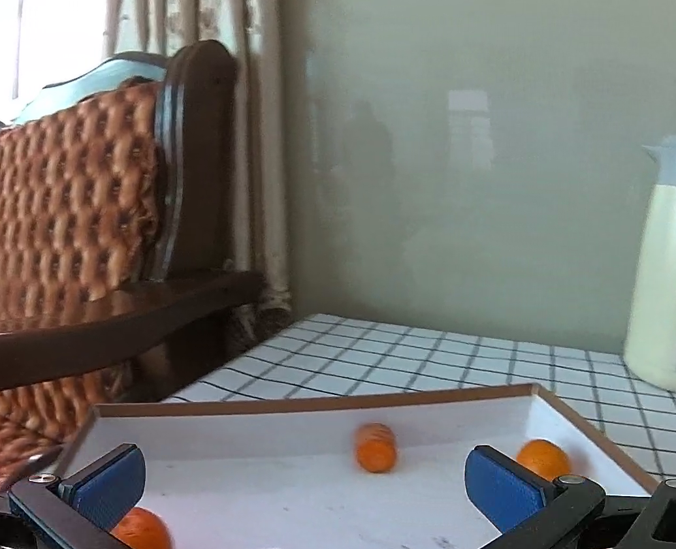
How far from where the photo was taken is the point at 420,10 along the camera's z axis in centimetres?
61.0

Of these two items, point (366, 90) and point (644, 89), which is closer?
point (644, 89)

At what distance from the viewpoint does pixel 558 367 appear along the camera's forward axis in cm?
50.5

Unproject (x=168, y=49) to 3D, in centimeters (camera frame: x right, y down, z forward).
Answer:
(-25.9, -36.4, 68.0)

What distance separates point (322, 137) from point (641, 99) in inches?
17.91

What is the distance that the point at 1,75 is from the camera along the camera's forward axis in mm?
1133

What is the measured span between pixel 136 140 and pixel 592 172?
59.5 centimetres

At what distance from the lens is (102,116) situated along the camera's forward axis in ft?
2.064

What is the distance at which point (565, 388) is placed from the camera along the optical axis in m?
0.449

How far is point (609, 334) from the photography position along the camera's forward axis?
1.870ft

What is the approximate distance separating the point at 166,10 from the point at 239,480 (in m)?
0.717

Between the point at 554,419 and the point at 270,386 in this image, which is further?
the point at 270,386

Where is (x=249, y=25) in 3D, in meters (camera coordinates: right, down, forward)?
(-0.125, -0.381, 0.659)

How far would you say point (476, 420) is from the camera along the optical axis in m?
0.342

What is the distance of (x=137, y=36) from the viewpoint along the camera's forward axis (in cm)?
68.8

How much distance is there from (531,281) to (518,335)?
75 mm

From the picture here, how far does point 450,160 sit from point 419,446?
41.5cm

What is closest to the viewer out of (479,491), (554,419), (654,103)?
(479,491)

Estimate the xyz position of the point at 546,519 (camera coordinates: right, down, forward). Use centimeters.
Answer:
(3.9, 4.3, 7.4)

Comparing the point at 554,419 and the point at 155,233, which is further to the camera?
the point at 155,233

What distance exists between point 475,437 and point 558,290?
0.329 metres

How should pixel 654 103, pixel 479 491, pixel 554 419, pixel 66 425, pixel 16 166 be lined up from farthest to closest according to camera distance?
pixel 16 166 > pixel 66 425 > pixel 654 103 > pixel 554 419 > pixel 479 491

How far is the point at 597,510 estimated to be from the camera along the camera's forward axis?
3.05 inches
